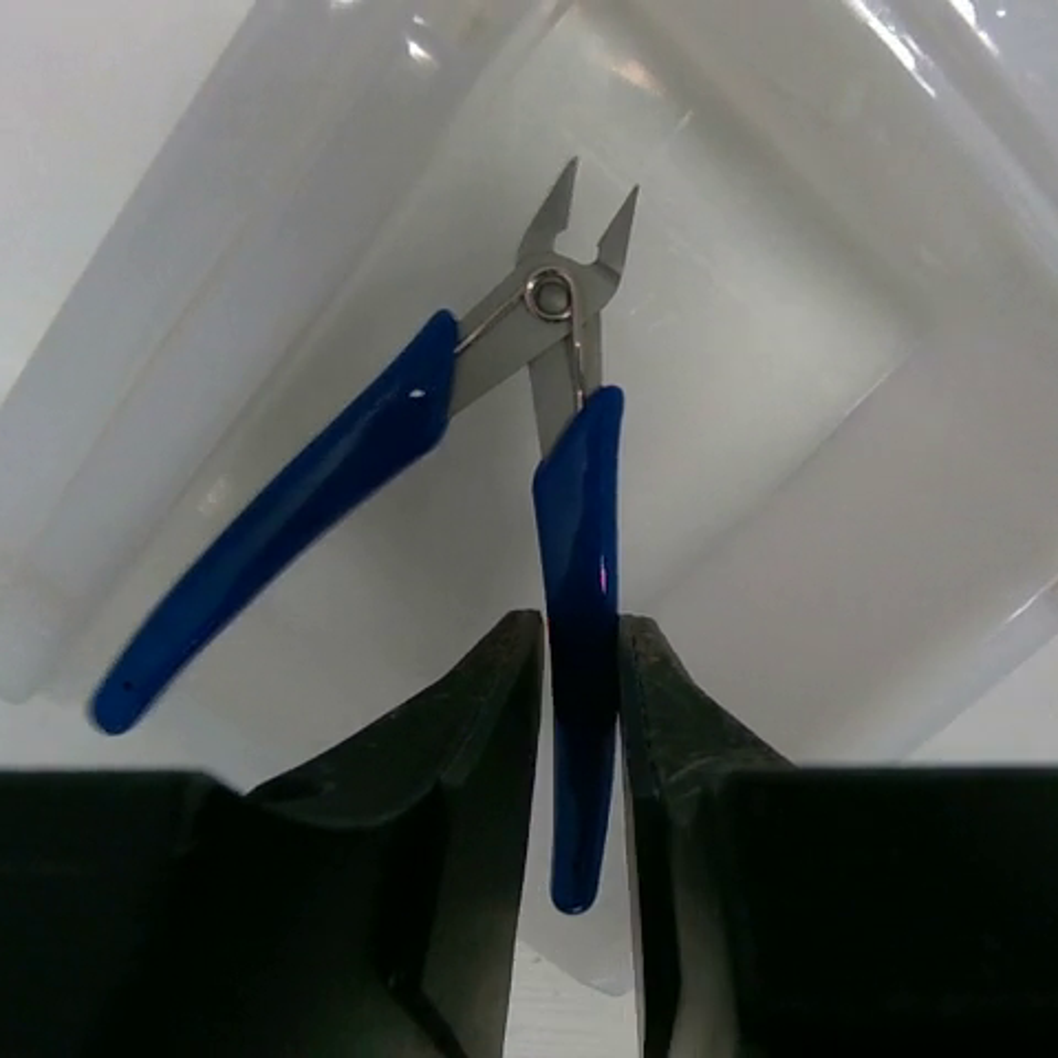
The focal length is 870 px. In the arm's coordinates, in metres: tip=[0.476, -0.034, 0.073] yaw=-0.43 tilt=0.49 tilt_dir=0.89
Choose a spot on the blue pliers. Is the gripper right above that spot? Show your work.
Blue pliers: pixel (296, 519)
Going straight down, the gripper lands at: (578, 634)
Error right in the picture ≈ -0.047 m
Error up in the picture ≈ 0.020 m
Picture right, in the arm's axes = (cos(yaw), sin(yaw)) = (cos(-0.43), sin(-0.43)) = (0.909, -0.417)
Picture up, in the arm's axes = (-sin(yaw), cos(yaw)) = (0.417, 0.909)
Move = error right × picture right + error up × picture up = -0.047 × (0.909, -0.417) + 0.020 × (0.417, 0.909) = (-0.034, 0.038) m
Target = tip + move = (0.476, -0.034) + (-0.034, 0.038) = (0.442, 0.004) m
Distance to move = √((-0.034)² + 0.038²) = 0.051 m
Lined up (within 0.02 m)? 0.051 ≥ 0.02, so no
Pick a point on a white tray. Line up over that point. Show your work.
White tray: pixel (979, 333)
Going straight down, the gripper lands at: (578, 634)
Error right in the picture ≈ 0.093 m
Error up in the picture ≈ 0.040 m
Picture right, in the arm's axes = (cos(yaw), sin(yaw)) = (cos(-0.43), sin(-0.43)) = (0.909, -0.417)
Picture up, in the arm's axes = (-sin(yaw), cos(yaw)) = (0.417, 0.909)
Move = error right × picture right + error up × picture up = 0.093 × (0.909, -0.417) + 0.040 × (0.417, 0.909) = (0.101, -0.002) m
Target = tip + move = (0.476, -0.034) + (0.101, -0.002) = (0.577, -0.036) m
Distance to move = √(0.101² + (-0.002)²) = 0.101 m
Lined up already (within 0.02 m)? 0.101 ≥ 0.02, so no
